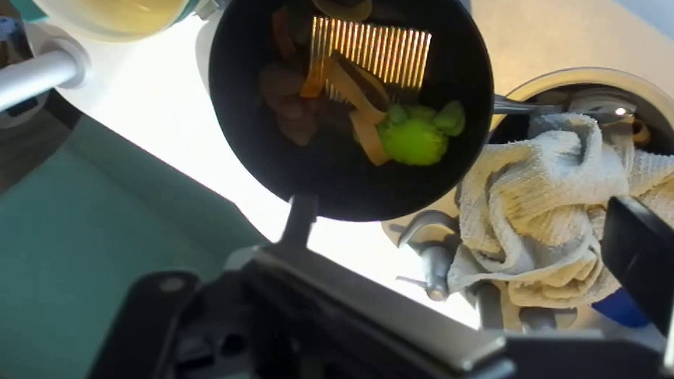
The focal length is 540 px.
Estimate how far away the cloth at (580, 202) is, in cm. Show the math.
Physical span ≈ 13.8 cm
Endpoints: (558, 307), (597, 125)
Span in the image = sqrt((597 - 558)^2 + (307 - 125)^2) = 186 px
Distance = focal length * physical span / span in the image = 540 * 13.8 / 186 = 40.1 cm
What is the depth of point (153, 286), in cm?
9.6
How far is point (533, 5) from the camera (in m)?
0.37
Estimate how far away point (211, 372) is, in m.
0.10
